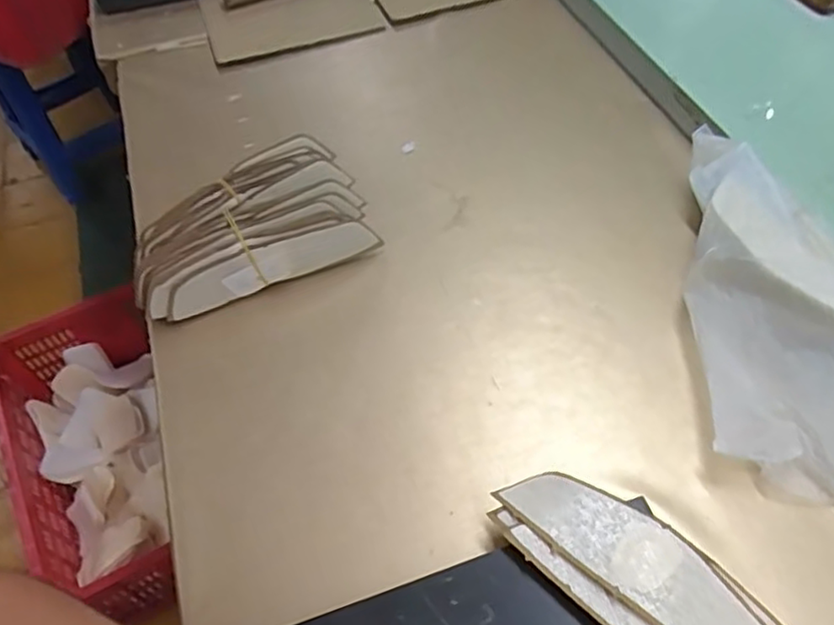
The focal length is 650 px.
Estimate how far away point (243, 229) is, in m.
0.529
